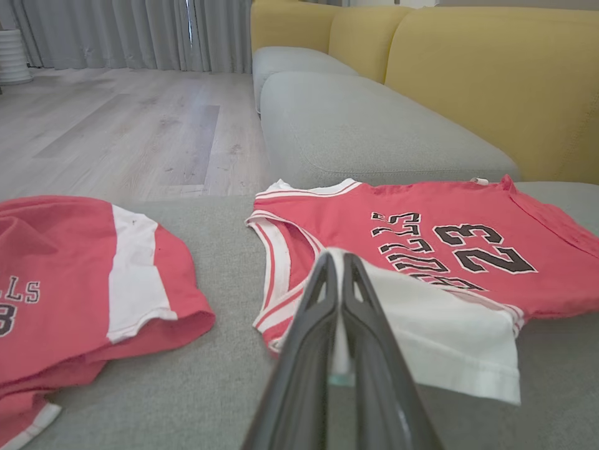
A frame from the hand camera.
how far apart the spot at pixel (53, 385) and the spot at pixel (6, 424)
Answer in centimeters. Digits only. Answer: 2.7
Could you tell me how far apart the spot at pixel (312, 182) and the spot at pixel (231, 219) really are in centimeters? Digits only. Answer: 29.1
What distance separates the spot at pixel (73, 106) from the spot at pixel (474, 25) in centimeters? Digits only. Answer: 222.7
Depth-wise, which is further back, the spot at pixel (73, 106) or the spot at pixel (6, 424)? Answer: spot at pixel (73, 106)
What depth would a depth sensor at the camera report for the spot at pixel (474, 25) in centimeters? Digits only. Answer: 92.3
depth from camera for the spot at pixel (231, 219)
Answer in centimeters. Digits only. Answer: 37.3
